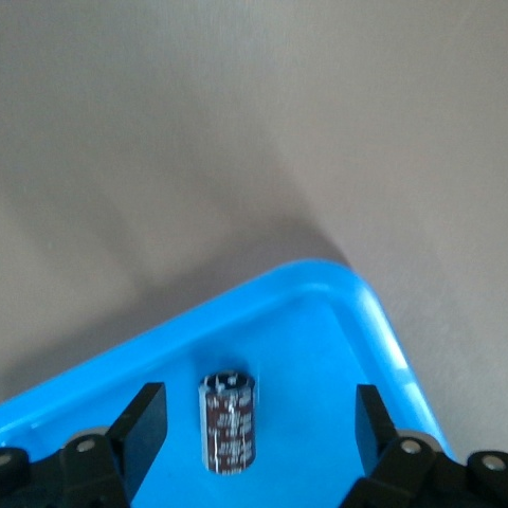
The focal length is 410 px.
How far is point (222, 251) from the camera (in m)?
0.223
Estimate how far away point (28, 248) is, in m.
0.224
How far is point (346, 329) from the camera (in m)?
0.224
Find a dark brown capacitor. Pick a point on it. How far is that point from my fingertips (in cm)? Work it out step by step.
Where the fingertips would meet: pixel (260, 413), depth ≈ 16.4 cm
Dark brown capacitor: pixel (228, 420), depth ≈ 20.7 cm
Ahead = object depth − fingertip depth = 20.7 − 16.4 = 4.3 cm
Right of the fingertips ≈ -1.9 cm
Down from the fingertips ≈ 2.0 cm
Straight-line distance = √(ahead² + right² + down²) = √(4.3² + (-1.9)² + 2.0²) = 5.1 cm
